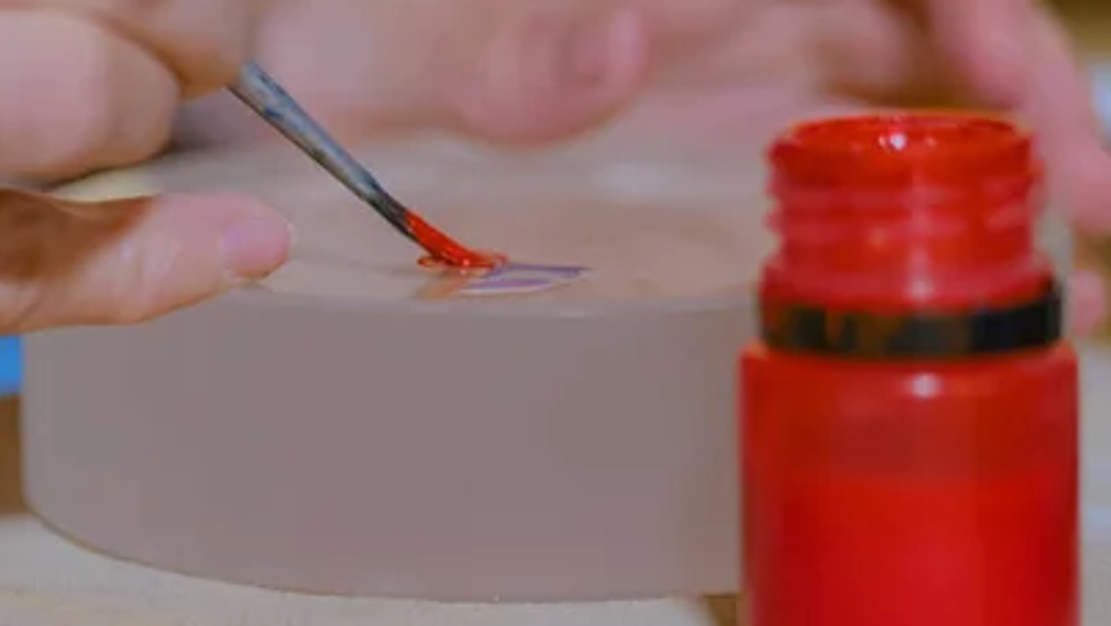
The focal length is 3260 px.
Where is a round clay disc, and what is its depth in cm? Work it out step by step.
Position in the image: (423, 384)
Edges: (26, 445), (748, 335)
Span in the image = √((748 - 26)² + (445 - 335)²) = 730 px
True span ≈ 11.0 cm
Depth = focal length × true span / span in the image = 3260 × 11.0 / 730 = 49.1 cm
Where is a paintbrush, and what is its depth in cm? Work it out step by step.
Position in the image: (348, 169)
Edges: (238, 75), (492, 268)
Span in the image = √((492 - 238)² + (268 - 75)²) = 319 px
True span ≈ 4.7 cm
Depth = focal length × true span / span in the image = 3260 × 4.7 / 319 = 48.0 cm
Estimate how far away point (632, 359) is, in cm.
48.3
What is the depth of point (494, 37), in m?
0.72
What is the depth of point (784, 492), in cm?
42.0
